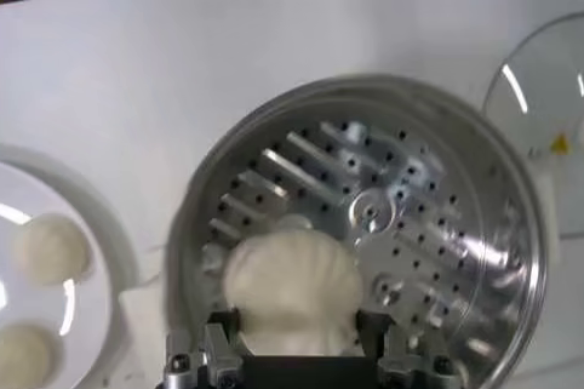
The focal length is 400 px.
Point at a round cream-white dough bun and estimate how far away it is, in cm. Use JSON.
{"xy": [50, 241], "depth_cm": 42.4}
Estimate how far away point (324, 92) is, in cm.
28.4
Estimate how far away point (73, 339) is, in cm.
48.2
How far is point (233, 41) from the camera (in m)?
0.46
